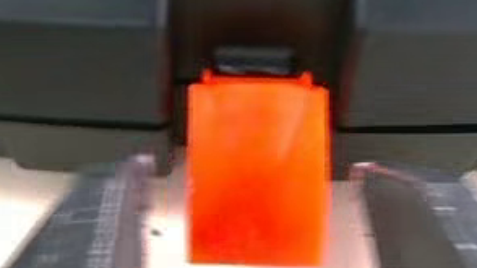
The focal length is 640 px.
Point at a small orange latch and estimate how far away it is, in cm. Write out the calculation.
Pixel: (257, 130)
Endpoints: (258, 78), (258, 263)
Span in pixels = 263 − 78 = 185 px
True span ≈ 3.4 cm
Depth = focal length × true span ÷ span in pixels = 640 × 3.4 ÷ 185 = 11.8 cm
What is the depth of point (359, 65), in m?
0.121
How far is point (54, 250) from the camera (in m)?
0.072
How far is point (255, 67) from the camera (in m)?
0.126
